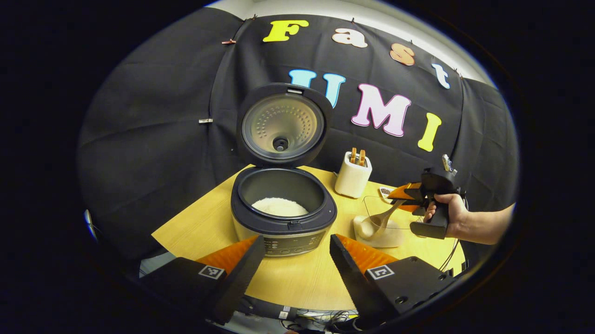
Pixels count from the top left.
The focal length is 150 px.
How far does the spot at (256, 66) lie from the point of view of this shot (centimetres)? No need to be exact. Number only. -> 69
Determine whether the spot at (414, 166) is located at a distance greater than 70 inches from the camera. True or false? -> False
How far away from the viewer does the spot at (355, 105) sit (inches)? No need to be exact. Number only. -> 29
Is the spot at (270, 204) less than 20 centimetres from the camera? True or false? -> False
